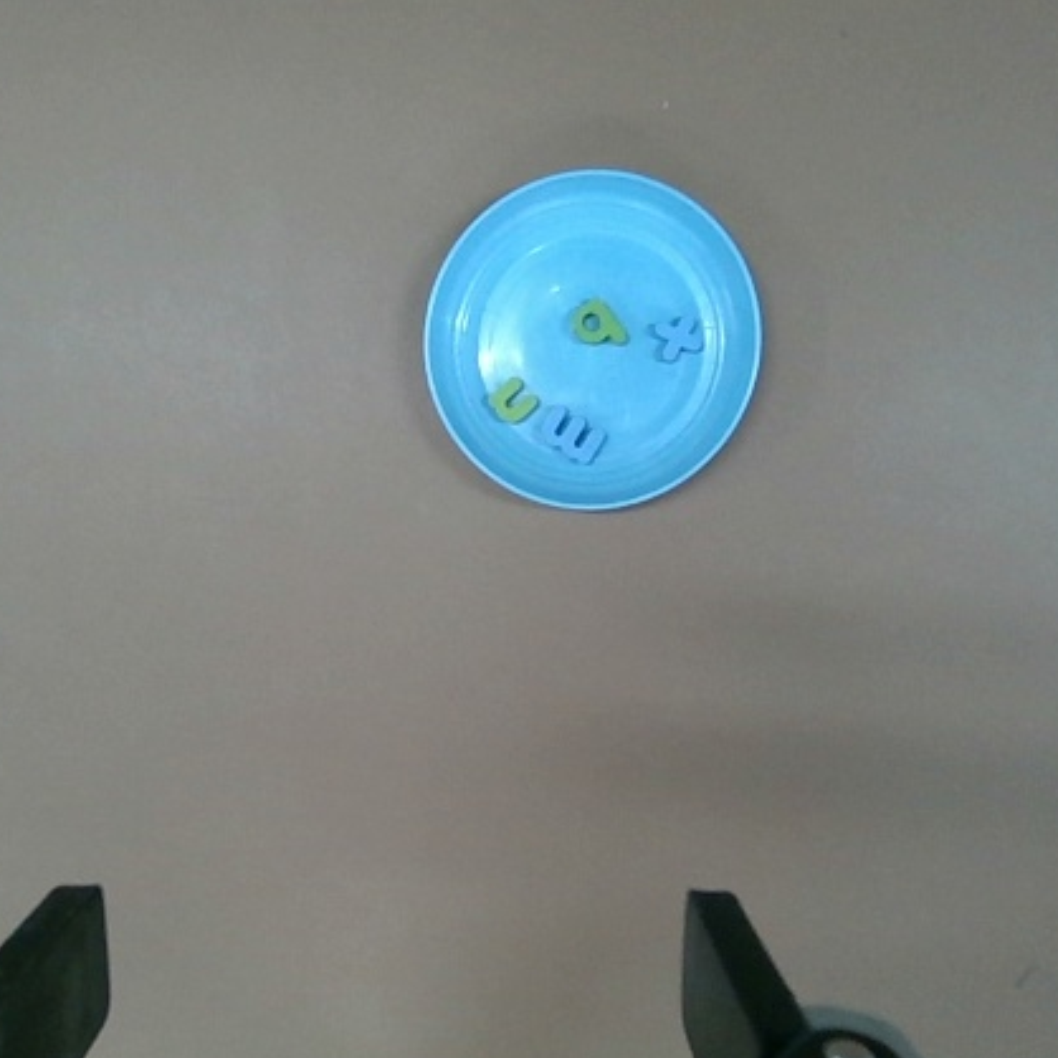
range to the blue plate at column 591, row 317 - 600 mm
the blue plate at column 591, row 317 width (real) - 200 mm
